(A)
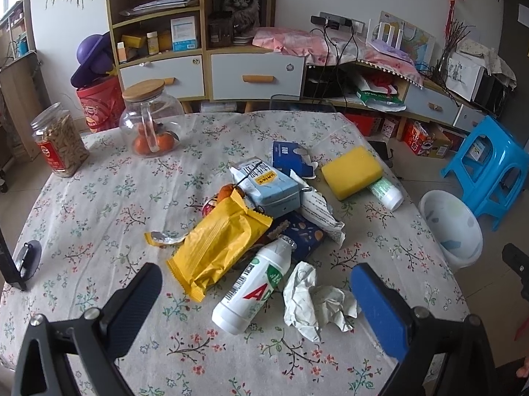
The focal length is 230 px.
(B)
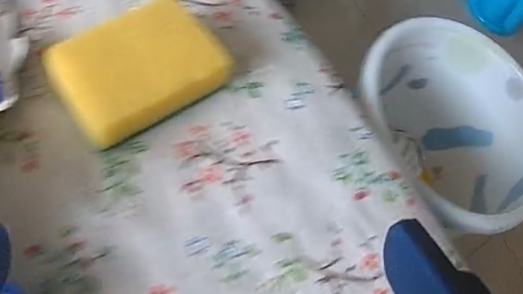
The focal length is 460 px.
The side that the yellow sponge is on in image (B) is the left.
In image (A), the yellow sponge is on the right.
